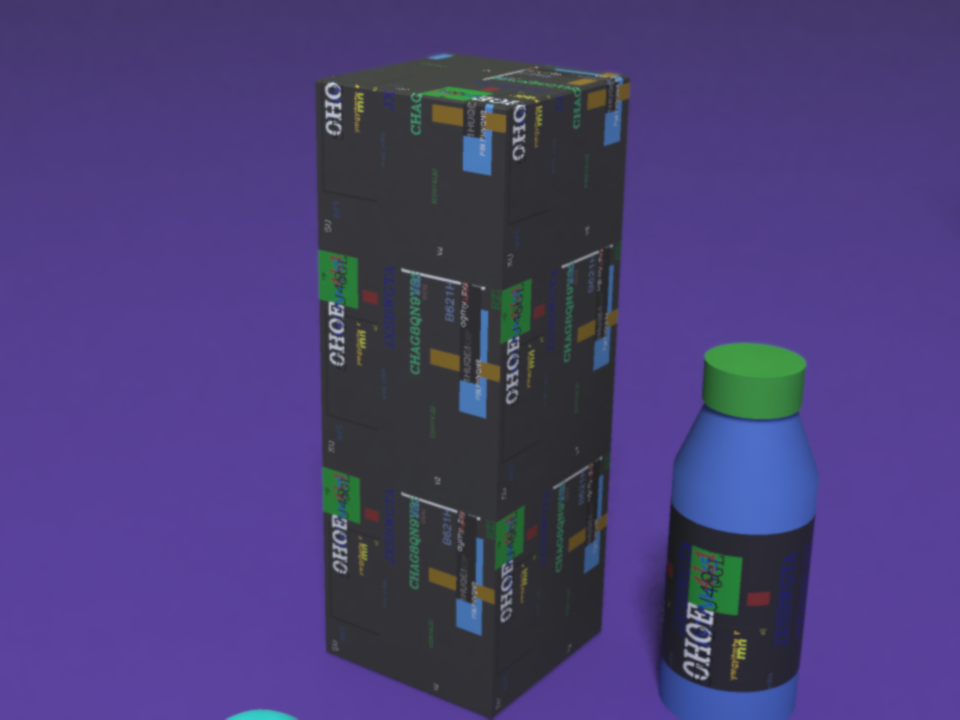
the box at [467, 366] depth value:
44.6cm
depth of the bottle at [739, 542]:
45.3cm
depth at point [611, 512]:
62.3cm
